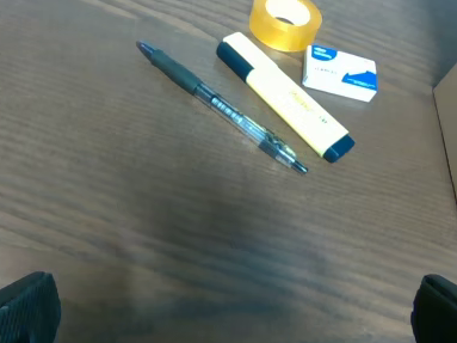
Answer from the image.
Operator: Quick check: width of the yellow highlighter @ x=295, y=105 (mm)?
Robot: 23 millimetres
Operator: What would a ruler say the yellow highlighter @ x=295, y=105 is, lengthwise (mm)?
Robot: 116 millimetres
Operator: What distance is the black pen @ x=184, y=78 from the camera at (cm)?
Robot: 25.5 centimetres
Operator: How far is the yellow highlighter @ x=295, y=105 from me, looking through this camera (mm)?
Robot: 255 millimetres
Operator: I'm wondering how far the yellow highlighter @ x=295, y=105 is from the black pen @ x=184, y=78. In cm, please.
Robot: 7.5 centimetres
